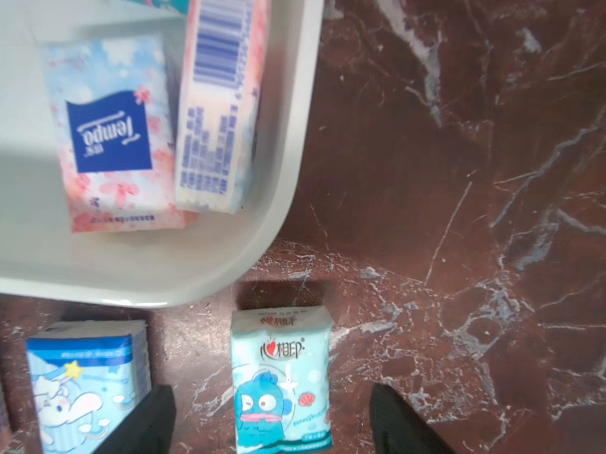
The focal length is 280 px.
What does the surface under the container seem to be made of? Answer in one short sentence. It looks like polished marble or a similar veined stone.
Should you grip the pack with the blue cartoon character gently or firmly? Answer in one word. Gently
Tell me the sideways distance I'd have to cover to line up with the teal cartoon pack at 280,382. right 4 mm
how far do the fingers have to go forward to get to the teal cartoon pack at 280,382 around 34 mm
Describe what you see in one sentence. Several small printed packs, some in a white container and others beside it, are on a dark reddish-brown surface with pale veins, with two dark gripper fingertips at the bottom edge.
